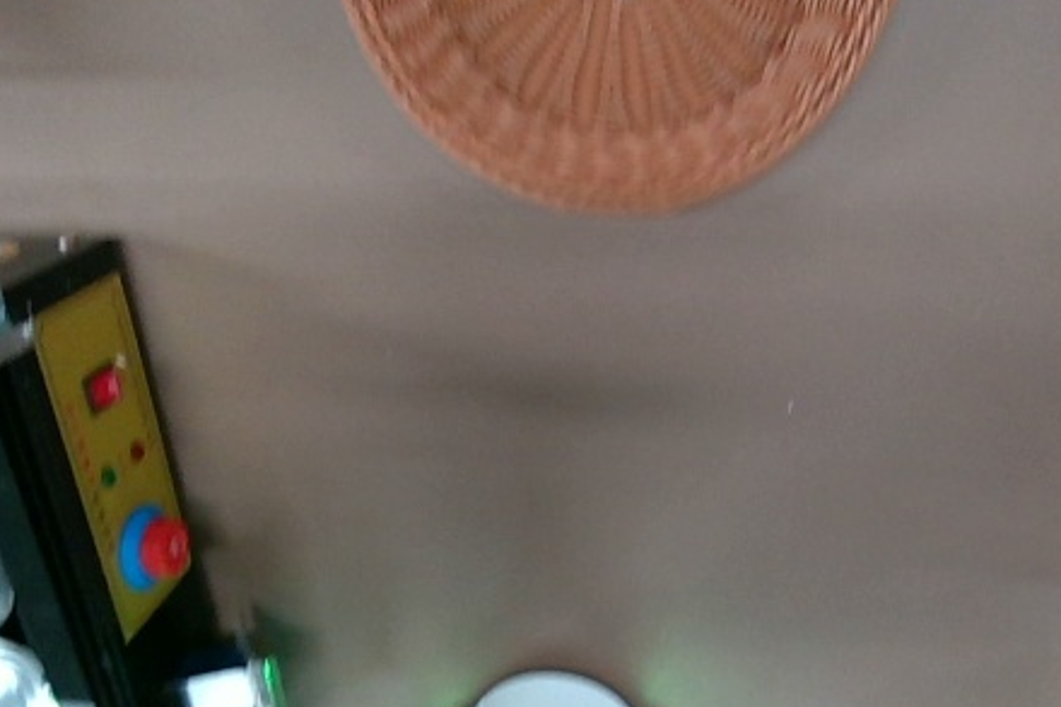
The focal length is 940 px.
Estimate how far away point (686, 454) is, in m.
0.66
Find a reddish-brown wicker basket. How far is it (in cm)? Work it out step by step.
Location: (616, 30)
Edges: (358, 31), (878, 31)
Size in pixels = 878 - 358 = 520 px
Physical size ≈ 27.1 cm
Depth = focal length * physical size / size in pixels = 940 * 27.1 / 520 = 49.0 cm
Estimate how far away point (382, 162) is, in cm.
57.8
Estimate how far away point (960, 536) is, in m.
0.67
